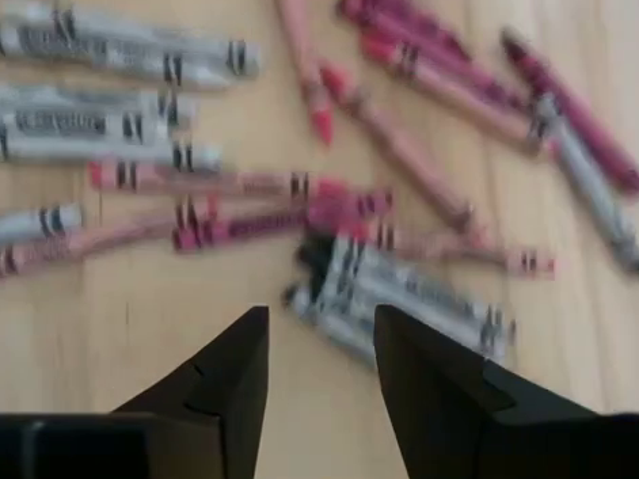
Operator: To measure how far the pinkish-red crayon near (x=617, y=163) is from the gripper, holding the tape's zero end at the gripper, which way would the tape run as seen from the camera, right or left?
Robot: right
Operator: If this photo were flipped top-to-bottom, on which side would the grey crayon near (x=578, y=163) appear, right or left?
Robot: right
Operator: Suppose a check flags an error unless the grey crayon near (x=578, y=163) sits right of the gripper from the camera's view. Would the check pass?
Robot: yes
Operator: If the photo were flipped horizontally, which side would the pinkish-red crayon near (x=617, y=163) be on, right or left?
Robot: left
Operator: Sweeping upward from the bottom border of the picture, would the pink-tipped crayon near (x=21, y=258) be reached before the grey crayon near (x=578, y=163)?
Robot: yes
